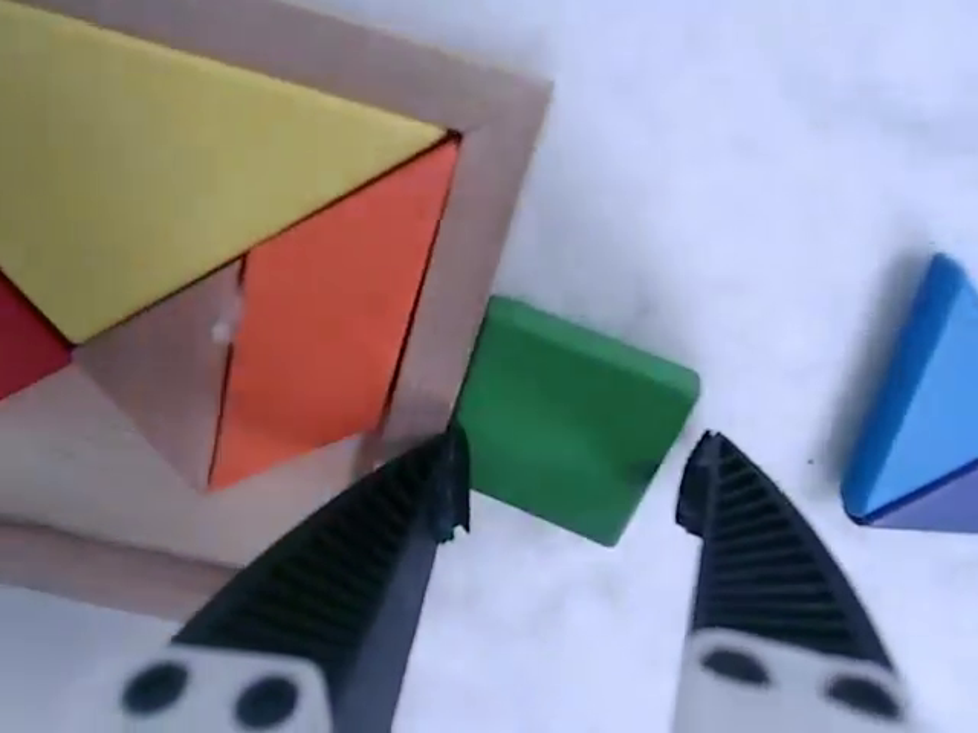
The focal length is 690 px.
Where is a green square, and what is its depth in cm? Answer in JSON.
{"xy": [575, 413], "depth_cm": 12.5}
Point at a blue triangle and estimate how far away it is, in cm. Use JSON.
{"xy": [917, 413], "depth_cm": 12.1}
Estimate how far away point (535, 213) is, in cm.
11.5
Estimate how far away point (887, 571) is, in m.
0.145
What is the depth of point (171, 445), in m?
0.133
